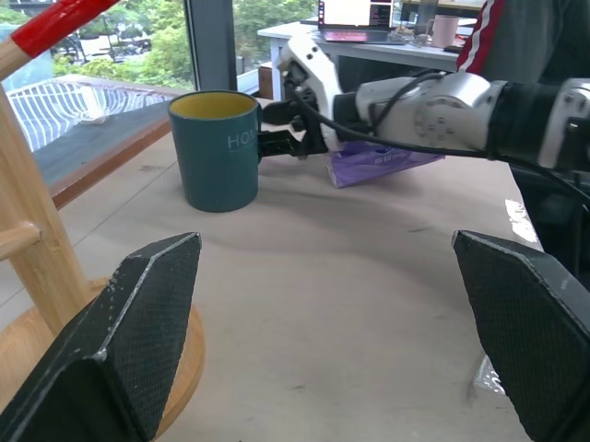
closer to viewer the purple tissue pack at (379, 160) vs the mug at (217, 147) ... mug
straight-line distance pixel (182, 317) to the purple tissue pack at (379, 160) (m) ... 0.320
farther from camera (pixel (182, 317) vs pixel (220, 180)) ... pixel (220, 180)
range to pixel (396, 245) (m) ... 0.301
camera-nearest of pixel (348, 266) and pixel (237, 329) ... pixel (237, 329)
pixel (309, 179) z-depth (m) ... 0.379
